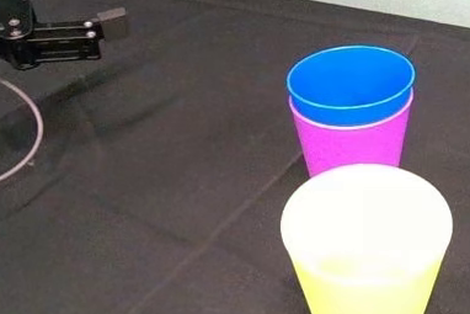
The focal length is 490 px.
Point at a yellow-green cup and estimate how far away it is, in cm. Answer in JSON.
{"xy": [367, 228], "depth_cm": 21.5}
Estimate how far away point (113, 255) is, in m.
0.300
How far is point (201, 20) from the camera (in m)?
0.561
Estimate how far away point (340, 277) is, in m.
0.166
